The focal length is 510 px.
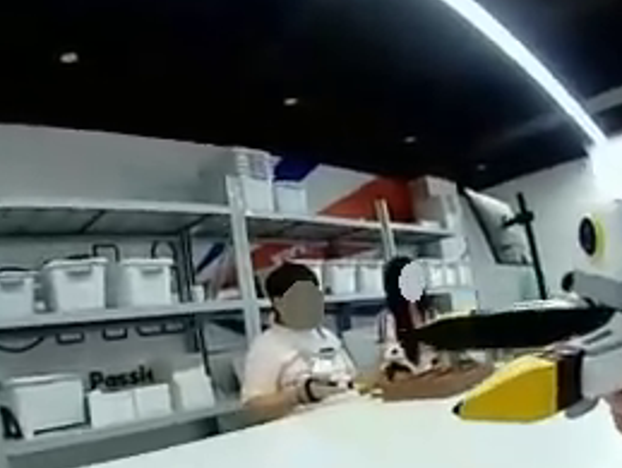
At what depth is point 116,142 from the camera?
132.26 inches

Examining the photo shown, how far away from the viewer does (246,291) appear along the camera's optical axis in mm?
2864

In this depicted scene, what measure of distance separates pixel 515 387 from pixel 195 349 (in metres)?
3.28

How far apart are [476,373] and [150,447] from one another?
2160 mm

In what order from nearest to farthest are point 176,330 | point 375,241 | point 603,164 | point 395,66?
point 176,330
point 395,66
point 375,241
point 603,164

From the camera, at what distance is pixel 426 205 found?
5.45 meters

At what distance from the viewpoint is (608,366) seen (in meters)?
0.21

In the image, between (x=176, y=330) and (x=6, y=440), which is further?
(x=176, y=330)

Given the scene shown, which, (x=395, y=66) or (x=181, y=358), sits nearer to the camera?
(x=181, y=358)

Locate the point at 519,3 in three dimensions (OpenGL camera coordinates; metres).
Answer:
(1.556, 1.732, -3.240)

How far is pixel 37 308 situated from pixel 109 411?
643mm

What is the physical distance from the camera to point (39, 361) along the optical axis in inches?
99.55

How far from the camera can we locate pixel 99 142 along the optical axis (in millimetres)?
3269

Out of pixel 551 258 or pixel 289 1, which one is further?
pixel 551 258

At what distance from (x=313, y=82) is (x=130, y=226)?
1.73 metres

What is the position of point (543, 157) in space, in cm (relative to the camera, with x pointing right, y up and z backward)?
(299.6, 106.2, -600.1)

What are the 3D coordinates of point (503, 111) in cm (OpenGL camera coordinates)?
(194.0, 127.2, -476.7)

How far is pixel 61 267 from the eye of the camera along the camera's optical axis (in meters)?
2.16

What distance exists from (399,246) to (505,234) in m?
2.76

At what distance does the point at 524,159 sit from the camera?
19.694 feet

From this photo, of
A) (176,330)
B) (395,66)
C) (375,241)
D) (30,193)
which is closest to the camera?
(30,193)

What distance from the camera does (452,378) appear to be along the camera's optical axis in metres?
1.43

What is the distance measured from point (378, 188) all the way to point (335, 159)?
0.68 meters
